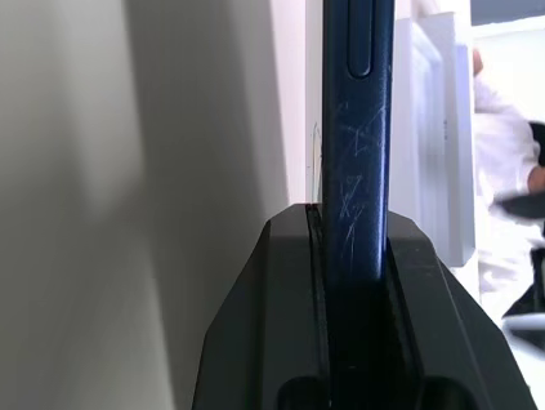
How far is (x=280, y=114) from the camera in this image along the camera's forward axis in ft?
0.473

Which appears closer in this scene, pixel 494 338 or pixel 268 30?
pixel 494 338

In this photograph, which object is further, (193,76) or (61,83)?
(193,76)

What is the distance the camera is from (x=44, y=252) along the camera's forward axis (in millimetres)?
76

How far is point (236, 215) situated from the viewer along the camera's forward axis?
121mm

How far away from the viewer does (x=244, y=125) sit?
126 millimetres

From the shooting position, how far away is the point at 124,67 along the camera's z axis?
0.297 feet

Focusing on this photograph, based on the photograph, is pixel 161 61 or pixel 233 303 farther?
pixel 161 61

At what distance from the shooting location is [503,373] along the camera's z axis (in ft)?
0.198

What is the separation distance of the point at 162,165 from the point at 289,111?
0.062 m

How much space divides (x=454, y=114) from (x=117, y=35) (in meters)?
0.337

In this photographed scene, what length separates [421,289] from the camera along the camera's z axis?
0.069 meters

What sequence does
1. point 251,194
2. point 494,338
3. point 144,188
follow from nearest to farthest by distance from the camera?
point 494,338 → point 144,188 → point 251,194

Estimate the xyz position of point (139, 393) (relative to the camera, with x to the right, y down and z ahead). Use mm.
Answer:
(-23, 33, 91)

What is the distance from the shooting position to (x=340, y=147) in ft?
0.225

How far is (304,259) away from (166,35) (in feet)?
0.183

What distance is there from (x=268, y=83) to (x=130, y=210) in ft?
0.213

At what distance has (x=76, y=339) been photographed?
0.263ft

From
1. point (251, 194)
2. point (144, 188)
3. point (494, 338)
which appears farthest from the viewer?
point (251, 194)

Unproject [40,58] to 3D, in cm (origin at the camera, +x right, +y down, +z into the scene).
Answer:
(-3.5, -2.2, 7.6)

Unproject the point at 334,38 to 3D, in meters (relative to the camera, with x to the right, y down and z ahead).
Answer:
(0.009, -0.023, 0.068)

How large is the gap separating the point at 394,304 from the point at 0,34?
66mm
